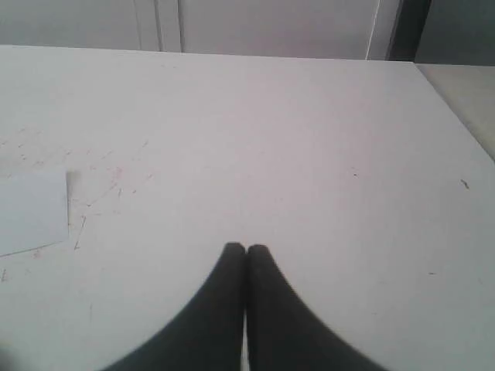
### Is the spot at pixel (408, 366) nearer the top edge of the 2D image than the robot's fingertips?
No.

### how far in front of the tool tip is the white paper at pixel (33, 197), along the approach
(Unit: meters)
Close to 0.242 m.

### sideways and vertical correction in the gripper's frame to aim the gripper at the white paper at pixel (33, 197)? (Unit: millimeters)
You'd move 205 mm left and 82 mm down.

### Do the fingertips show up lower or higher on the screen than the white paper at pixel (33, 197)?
In the photo, the fingertips appear lower than the white paper at pixel (33, 197).

